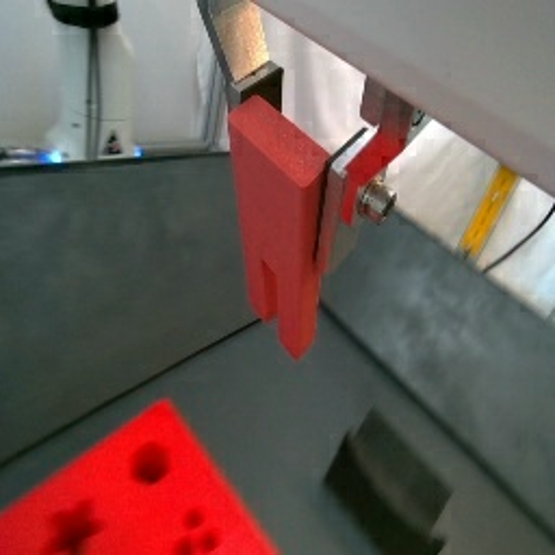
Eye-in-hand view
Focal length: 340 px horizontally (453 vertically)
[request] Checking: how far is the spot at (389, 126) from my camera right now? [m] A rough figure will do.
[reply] 0.10
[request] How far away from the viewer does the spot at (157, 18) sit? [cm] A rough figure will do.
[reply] 90
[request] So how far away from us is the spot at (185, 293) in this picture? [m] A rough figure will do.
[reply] 0.48
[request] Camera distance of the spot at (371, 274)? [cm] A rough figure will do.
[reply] 64
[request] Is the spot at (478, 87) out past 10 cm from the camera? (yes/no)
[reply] no
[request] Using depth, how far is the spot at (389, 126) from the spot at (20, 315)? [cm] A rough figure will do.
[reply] 38
